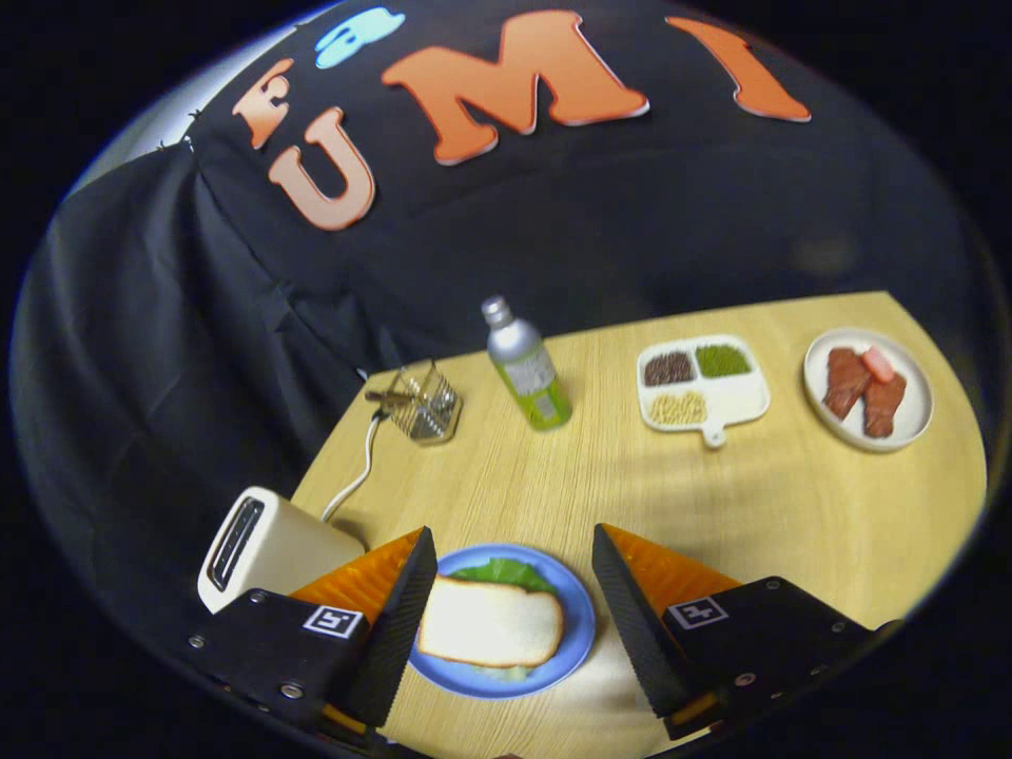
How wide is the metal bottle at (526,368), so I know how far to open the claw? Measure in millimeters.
around 58 mm
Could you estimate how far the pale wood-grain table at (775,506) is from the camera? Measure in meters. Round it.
around 0.23 m
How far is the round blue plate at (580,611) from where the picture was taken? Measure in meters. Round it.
around 0.23 m
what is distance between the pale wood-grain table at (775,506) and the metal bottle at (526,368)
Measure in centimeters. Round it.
around 30 cm
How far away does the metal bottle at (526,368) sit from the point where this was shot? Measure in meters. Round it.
around 0.37 m
